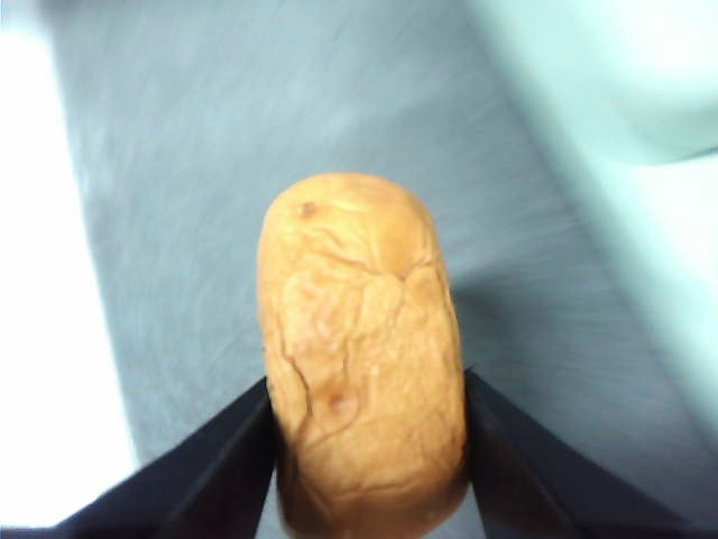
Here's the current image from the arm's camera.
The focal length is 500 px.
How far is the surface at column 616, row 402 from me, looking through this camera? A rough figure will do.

20 cm

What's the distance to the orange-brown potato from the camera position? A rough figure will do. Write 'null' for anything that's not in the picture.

10 cm

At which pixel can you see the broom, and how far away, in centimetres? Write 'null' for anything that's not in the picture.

null

